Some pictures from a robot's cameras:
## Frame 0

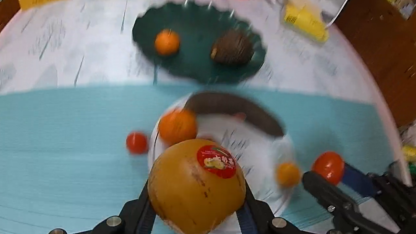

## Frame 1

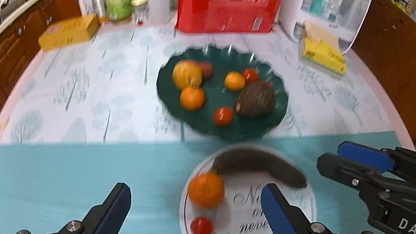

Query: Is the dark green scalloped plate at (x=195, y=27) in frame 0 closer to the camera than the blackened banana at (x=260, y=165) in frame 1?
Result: No.
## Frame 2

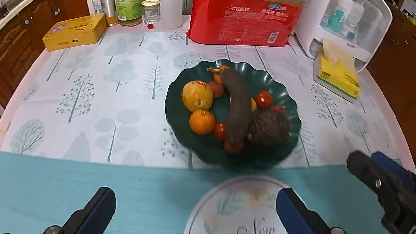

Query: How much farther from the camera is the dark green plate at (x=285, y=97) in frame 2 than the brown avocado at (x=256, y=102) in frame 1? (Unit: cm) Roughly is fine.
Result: 7 cm.
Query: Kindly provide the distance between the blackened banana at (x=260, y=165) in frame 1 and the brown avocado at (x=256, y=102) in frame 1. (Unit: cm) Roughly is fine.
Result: 10 cm.
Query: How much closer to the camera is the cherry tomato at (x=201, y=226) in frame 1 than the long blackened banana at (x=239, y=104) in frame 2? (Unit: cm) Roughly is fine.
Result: 7 cm.
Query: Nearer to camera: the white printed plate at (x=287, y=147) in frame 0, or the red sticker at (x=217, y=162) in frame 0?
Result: The red sticker.
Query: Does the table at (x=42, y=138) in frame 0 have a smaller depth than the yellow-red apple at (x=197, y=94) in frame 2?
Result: Yes.
